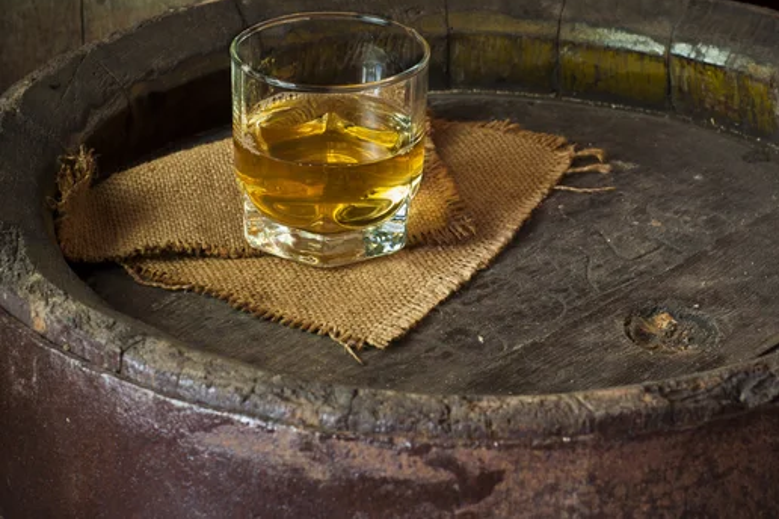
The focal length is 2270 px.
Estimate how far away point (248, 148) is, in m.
0.915
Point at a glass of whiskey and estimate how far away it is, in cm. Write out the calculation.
Pixel: (329, 133)
Opposite edges: (323, 266), (332, 12)
Span in the image = sqrt((332 - 323)^2 + (266 - 12)^2) = 254 px
Real span ≈ 10.4 cm
Depth = focal length * real span / span in the image = 2270 * 10.4 / 254 = 92.9 cm
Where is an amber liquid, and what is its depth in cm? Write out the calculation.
Pixel: (328, 160)
Opposite edges: (236, 159), (423, 163)
Span in the image = sqrt((423 - 236)^2 + (163 - 159)^2) = 187 px
Real span ≈ 7.6 cm
Depth = focal length * real span / span in the image = 2270 * 7.6 / 187 = 92.3 cm
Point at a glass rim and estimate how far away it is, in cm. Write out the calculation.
Pixel: (328, 86)
Opposite edges: (230, 50), (429, 53)
Span in the image = sqrt((429 - 230)^2 + (53 - 50)^2) = 199 px
Real span ≈ 8.5 cm
Depth = focal length * real span / span in the image = 2270 * 8.5 / 199 = 97.0 cm
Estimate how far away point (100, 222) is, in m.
0.941
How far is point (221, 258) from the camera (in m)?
0.929
